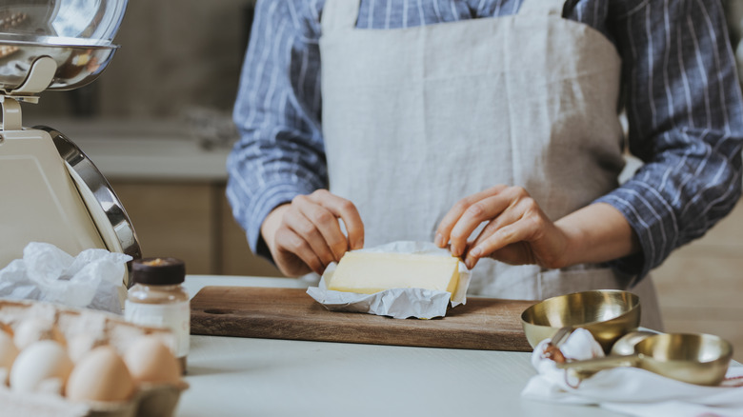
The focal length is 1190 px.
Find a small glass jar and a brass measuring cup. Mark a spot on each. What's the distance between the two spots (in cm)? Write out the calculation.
Small glass jar: at (161, 300), depth ~ 91.3 cm
Brass measuring cup: at (669, 358), depth ~ 91.7 cm
Difference across the image ~ 39.4 cm
Depth difference = 91.7 - 91.3 = 0.4 cm
Straight-line distance = sqrt(difference across the image**2 + depth difference**2) = sqrt(39.4**2 + 0.4**2) = 39.4 cm
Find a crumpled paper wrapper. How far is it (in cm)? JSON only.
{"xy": [394, 296], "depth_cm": 111.5}
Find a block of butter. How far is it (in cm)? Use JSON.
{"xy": [394, 272], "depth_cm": 115.9}
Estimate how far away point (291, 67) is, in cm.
145.5
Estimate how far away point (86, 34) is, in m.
1.073
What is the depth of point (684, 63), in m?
1.339
